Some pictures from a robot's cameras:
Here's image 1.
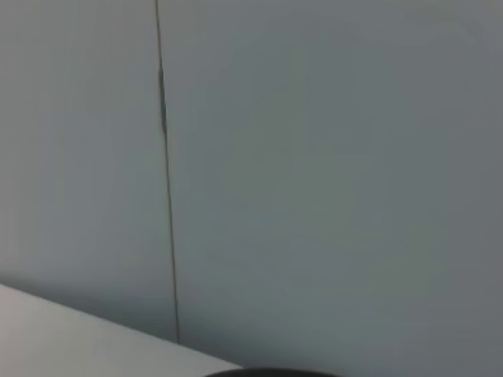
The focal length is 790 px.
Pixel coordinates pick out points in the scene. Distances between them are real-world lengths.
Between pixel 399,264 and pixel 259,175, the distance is 0.119 metres.
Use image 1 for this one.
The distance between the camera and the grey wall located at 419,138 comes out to 0.449 metres.
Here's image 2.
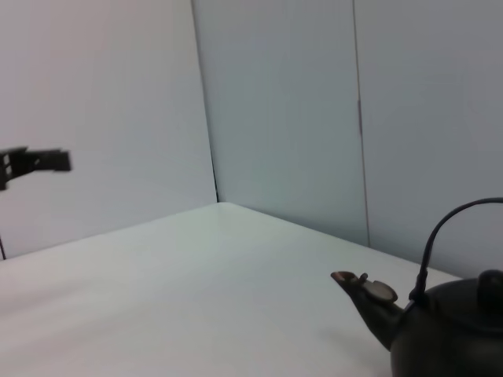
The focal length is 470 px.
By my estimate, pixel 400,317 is 0.336 metres from the camera.
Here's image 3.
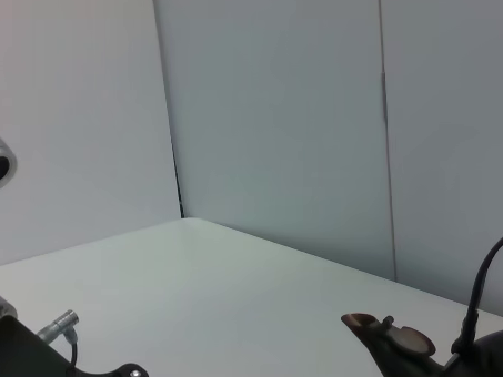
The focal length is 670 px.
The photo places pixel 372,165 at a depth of 0.684 metres.
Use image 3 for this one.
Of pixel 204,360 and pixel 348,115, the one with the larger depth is pixel 348,115.
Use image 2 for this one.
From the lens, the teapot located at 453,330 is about 0.293 metres away.
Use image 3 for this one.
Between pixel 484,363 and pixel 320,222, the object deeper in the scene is pixel 320,222.
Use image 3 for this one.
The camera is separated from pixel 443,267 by 0.640 metres.
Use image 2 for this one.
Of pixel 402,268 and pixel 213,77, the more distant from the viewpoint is pixel 213,77.
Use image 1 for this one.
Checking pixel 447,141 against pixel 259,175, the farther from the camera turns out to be pixel 259,175.
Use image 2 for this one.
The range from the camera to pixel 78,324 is 0.539 metres.
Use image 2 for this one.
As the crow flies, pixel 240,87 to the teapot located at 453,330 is 0.636 metres.
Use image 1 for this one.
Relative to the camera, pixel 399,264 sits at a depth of 0.477 metres.
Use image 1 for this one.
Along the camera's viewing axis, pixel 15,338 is 0.623 metres out.
